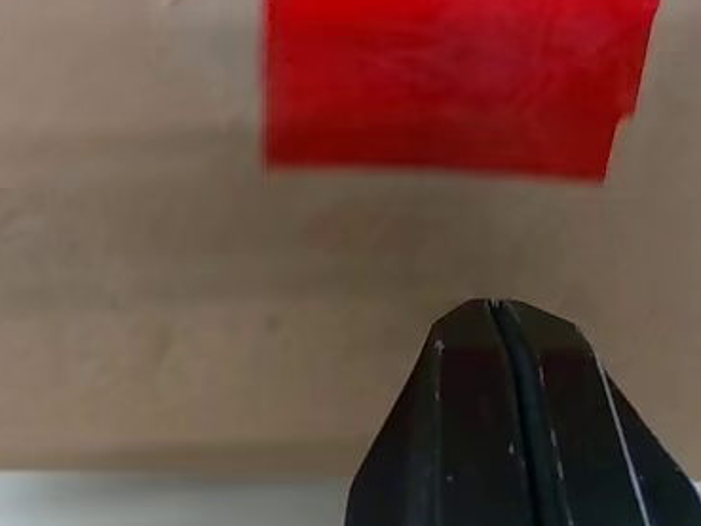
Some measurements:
Prompt: Estimate how far from the lens the spot at <95, 274> is. No need to be exact.
Response: 10 cm

Prompt: what is distance of the spot at <631, 268> to the camera
No need to be exact.
Response: 10 cm

Prompt: Is the spot at <29, 338> in excess of 7 cm from the lens?
Response: yes

Prompt: what is distance of the spot at <312, 395> to the camera
No need to be exact.
Response: 10 cm

Prompt: Would you say the spot at <620, 59> sits under 20 cm away from the camera?
Response: yes

Prompt: depth of the spot at <120, 276>
No need to be exact.
Response: 10 cm

Prompt: Check: the spot at <166, 297> nearer than 20 cm to camera?
Response: yes

Prompt: Q: distance between the spot at <29, 338> and the spot at <312, 395>? No need to be exact.
Response: 4 cm

